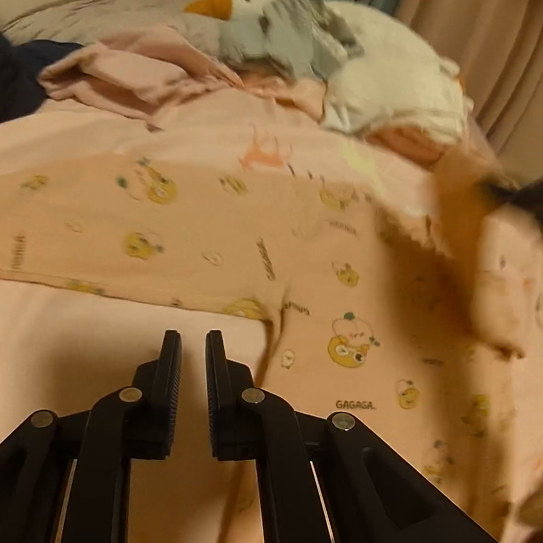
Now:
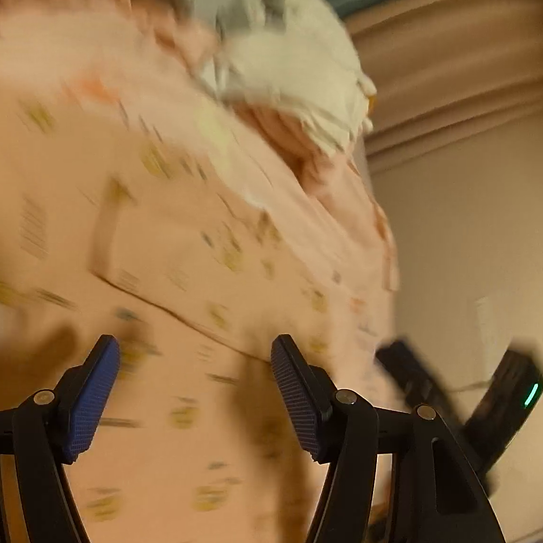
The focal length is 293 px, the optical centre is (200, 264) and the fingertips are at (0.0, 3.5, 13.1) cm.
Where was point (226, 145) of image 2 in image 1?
[375, 171]
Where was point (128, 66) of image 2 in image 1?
[273, 132]
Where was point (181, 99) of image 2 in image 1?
[324, 145]
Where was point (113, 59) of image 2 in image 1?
[261, 130]
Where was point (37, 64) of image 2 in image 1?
[209, 147]
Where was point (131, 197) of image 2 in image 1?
[324, 228]
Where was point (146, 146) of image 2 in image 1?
[321, 190]
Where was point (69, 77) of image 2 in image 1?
[237, 151]
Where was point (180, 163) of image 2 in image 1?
[351, 196]
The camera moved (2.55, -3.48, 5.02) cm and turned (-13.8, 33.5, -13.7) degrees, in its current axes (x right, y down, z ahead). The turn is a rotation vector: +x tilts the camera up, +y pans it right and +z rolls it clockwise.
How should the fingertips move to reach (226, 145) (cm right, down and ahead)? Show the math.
In image 1: (375, 171)
Lens distortion: too large to triangulate
Depth ≈ 32.5 cm
Right of the camera ≈ 3.1 cm
Down from the camera ≈ -14.1 cm
From the fingertips = (right, down, depth) - fingertips = (3.1, -14.1, 32.5) - (0.0, 3.5, 13.1) = (3.1, -17.6, 19.4) cm
Between the fingers? no
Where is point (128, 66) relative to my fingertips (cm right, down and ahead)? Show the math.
In image 1: (273, 132)
Lens distortion: too large to triangulate
Depth ≈ 22.9 cm
Right of the camera ≈ -6.9 cm
Down from the camera ≈ -19.2 cm
From the fingertips = (right, down, depth) - fingertips = (-6.9, -19.2, 22.9) - (0.0, 3.5, 13.1) = (-6.9, -22.7, 9.8) cm
Between the fingers? no
